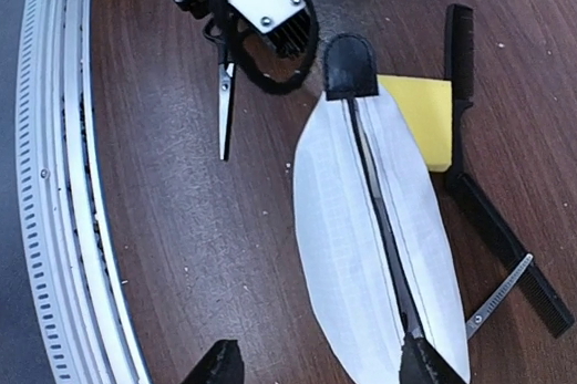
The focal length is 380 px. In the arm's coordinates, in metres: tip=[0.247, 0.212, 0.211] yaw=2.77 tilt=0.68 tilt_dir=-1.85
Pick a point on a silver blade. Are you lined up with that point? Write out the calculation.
Silver blade: at (500, 294)
Where the gripper would land if lowered straight down: (335, 307)
Error right in the picture ≈ 0.131 m
Error up in the picture ≈ -0.011 m, ignoring height (the point only appears above the landing spot because of the viewpoint)
Picture right, in the arm's axes = (cos(yaw), sin(yaw)) = (cos(2.77), sin(2.77)) = (-0.932, 0.363)
Picture up, in the arm's axes = (-sin(yaw), cos(yaw)) = (-0.363, -0.932)
Move = error right · picture right + error up · picture up = 0.131 · (-0.932, 0.363) + (-0.011) · (-0.363, -0.932) = (-0.118, 0.058) m
Target = tip + move = (0.247, 0.212) + (-0.118, 0.058) = (0.129, 0.270) m
Distance to move = √((-0.118)² + 0.058²) = 0.131 m
Lined up (within 0.02 m)? 0.131 ≥ 0.02, so no
